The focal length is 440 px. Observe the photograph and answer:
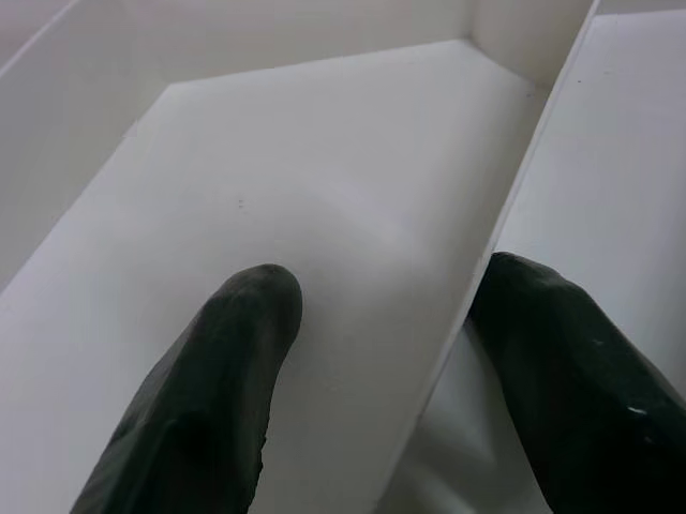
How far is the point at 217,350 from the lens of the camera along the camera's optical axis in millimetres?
64

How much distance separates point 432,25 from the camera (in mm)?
147

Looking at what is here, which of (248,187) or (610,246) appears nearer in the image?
(610,246)

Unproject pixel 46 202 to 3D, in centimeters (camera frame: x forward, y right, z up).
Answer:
(17.4, -12.0, 2.1)

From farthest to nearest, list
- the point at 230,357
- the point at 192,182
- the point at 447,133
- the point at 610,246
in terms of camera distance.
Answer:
the point at 192,182
the point at 447,133
the point at 610,246
the point at 230,357

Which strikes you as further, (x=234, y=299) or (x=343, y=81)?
(x=343, y=81)

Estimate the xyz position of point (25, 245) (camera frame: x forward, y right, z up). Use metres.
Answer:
(0.166, -0.123, 0.004)

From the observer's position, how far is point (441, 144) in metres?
0.126

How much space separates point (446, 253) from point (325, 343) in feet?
0.126

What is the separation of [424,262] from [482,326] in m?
0.029

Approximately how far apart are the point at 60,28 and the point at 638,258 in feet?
0.701

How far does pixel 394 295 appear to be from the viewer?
0.109 meters

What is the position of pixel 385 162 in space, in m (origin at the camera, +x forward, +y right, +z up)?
(0.136, 0.012, 0.029)

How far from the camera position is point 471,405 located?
86 mm

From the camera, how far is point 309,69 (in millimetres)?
175

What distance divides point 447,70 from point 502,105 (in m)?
0.027

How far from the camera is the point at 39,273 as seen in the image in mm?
161

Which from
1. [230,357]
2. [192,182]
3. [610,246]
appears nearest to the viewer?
[230,357]

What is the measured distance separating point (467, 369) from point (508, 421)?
0.040ft

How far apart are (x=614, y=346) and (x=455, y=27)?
123 millimetres

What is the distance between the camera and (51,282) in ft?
0.513

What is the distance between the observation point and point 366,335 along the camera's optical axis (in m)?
0.104
